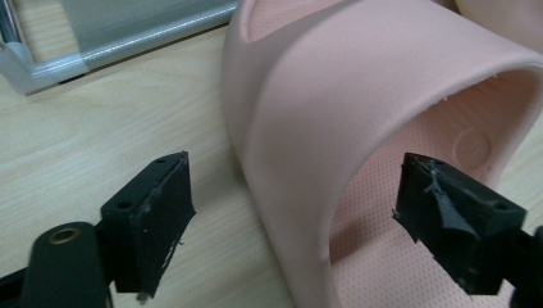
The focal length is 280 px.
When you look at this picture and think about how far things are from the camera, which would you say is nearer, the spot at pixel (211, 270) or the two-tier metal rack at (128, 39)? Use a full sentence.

Comparing the spot at pixel (211, 270) and the two-tier metal rack at (128, 39), the smaller distance from the camera belongs to the spot at pixel (211, 270).

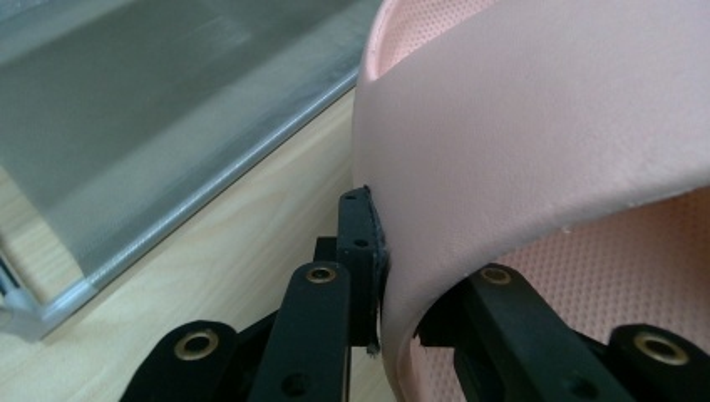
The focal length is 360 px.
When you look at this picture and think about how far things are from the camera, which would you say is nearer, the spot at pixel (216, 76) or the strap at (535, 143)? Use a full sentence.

Comparing the spot at pixel (216, 76) and the strap at (535, 143), the smaller distance from the camera belongs to the strap at (535, 143).

